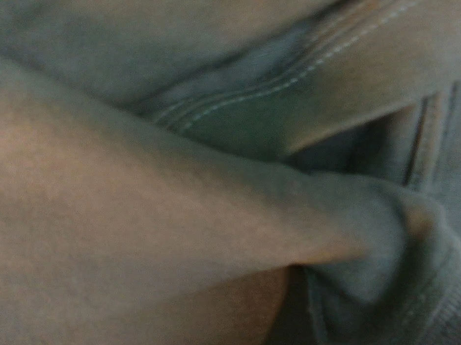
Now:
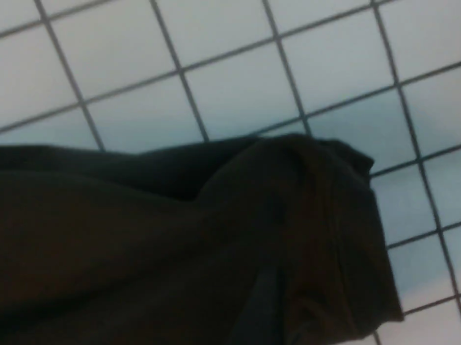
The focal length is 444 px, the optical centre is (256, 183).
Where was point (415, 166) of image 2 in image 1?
out of view
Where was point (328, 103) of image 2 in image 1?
out of view
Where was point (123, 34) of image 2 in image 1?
out of view
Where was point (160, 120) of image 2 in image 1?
out of view
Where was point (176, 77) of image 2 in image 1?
out of view
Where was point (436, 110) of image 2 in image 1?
out of view
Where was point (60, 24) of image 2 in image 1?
out of view
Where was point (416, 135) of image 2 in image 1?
out of view
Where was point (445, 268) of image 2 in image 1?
out of view
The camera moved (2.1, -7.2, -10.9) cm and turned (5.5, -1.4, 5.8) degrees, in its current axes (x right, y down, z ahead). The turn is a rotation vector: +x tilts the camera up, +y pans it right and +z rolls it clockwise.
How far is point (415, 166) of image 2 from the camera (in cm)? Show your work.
In image 1: out of view, so can't triangulate
Depth by eye ~ 20.4 cm
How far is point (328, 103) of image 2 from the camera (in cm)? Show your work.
In image 1: out of view, so can't triangulate
Depth by eye ~ 19.6 cm
